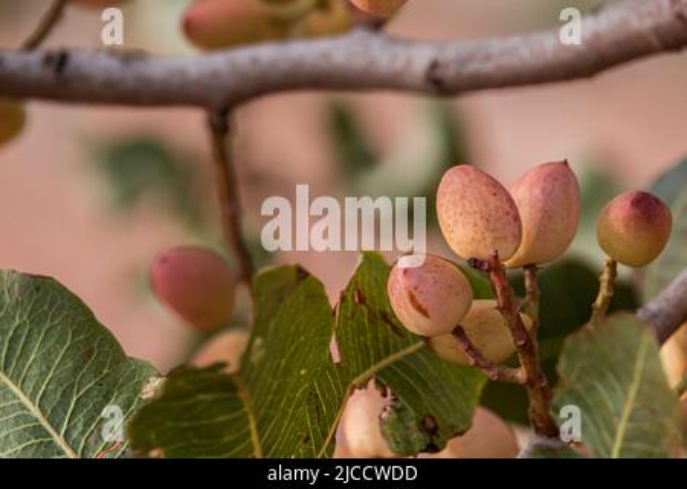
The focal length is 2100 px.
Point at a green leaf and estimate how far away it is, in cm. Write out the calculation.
Pixel: (307, 376)
Endpoints: (133, 422), (478, 373)
Span in the image = √((478 - 133)² + (422 - 373)²) = 348 px
Actual span ≈ 7.3 cm
Distance = focal length × actual span / span in the image = 2100 × 7.3 / 348 = 44.1 cm
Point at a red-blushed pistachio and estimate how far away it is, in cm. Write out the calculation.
Pixel: (545, 213)
Endpoints: (535, 263), (557, 162)
Span in the image = √((557 - 535)² + (263 - 162)²) = 103 px
Actual span ≈ 2.2 cm
Distance = focal length × actual span / span in the image = 2100 × 2.2 / 103 = 44.9 cm
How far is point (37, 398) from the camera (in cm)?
46.5
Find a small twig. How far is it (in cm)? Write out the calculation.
Pixel: (522, 347)
Endpoints: (490, 254), (553, 437)
Span in the image = √((553 - 490)² + (437 - 254)²) = 194 px
Actual span ≈ 4.0 cm
Distance = focal length × actual span / span in the image = 2100 × 4.0 / 194 = 43.3 cm
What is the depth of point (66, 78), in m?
0.65
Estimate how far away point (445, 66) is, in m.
0.62
